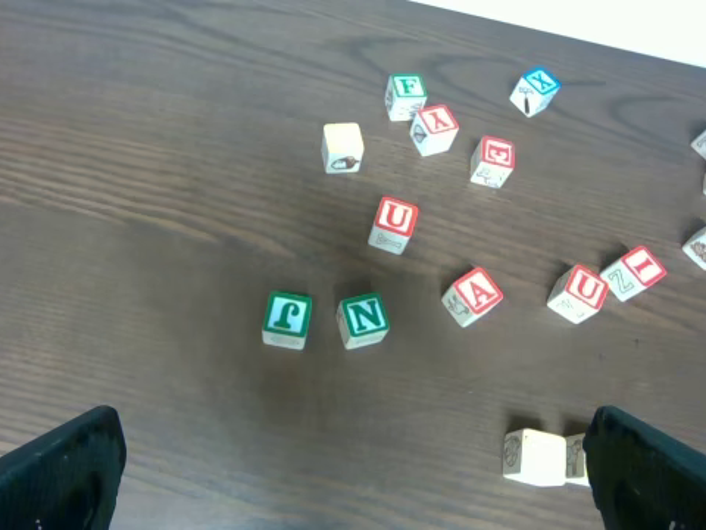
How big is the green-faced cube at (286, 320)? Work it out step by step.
Physical size ≈ 3.8 cm
Edges: (282, 347), (291, 294)
Size in the image = √((291 − 282)² + (347 − 294)²) = 54 px
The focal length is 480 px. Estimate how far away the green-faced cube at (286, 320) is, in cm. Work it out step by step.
Distance = focal length × physical size ÷ size in the image = 480 × 3.8 ÷ 54 = 33.8 cm
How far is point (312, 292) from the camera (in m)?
0.372
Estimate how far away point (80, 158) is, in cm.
39.7
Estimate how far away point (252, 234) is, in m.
0.387
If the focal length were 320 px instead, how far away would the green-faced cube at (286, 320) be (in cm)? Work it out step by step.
Distance = focal length × physical size ÷ size in the image = 320 × 3.8 ÷ 54 = 22.5 cm
